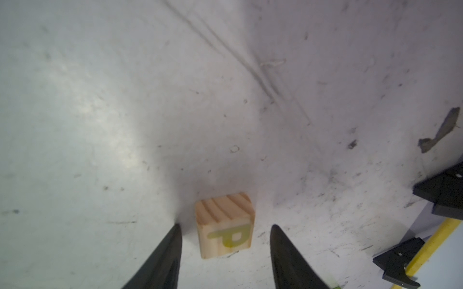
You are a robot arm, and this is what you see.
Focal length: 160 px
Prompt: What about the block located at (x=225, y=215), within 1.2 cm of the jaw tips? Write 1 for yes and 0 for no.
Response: 0

